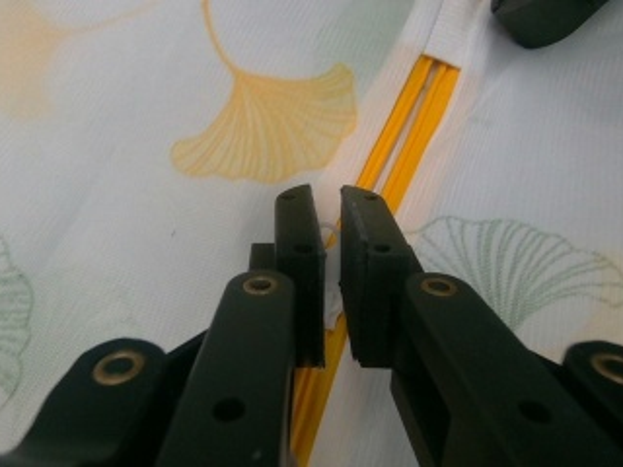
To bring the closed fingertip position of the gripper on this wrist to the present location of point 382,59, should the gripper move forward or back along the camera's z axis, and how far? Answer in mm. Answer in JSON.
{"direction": "forward", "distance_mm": 21}

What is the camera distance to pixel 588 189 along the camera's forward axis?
12.2cm

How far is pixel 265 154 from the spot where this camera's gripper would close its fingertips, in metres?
0.03

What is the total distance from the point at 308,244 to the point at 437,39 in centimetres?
9.3

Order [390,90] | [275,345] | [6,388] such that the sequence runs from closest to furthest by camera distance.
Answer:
[275,345]
[6,388]
[390,90]

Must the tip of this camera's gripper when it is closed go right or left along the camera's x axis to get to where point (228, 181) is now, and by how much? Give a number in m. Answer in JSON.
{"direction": "left", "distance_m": 0.024}

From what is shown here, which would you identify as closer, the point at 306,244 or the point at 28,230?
the point at 306,244

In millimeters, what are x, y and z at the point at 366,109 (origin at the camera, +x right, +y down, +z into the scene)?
(16, -36, 124)

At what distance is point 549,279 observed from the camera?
0.11 m

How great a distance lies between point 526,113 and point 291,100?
0.232 feet

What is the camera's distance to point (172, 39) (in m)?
0.13

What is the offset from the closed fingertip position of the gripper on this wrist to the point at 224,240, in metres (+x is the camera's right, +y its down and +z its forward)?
(-0.024, 0.006, 0.004)

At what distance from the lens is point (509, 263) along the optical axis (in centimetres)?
11.4

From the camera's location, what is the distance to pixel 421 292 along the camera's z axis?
0.07 metres

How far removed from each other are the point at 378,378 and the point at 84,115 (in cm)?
11.1

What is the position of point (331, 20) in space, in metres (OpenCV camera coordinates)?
(0.006, -0.068, 0.135)

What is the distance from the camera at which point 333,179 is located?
4.62 inches

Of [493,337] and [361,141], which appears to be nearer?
[493,337]

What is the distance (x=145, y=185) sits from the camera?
11.6 centimetres

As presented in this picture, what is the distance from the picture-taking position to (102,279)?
0.11m

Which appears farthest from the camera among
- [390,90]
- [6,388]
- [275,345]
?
[390,90]

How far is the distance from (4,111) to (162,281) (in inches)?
2.89

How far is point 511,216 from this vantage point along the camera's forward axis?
0.12 metres

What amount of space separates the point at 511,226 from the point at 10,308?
0.13 metres

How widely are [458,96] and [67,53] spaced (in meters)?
0.12

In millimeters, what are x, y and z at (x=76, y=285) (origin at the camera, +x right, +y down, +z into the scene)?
(-61, 13, 107)

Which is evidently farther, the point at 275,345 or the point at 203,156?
the point at 203,156
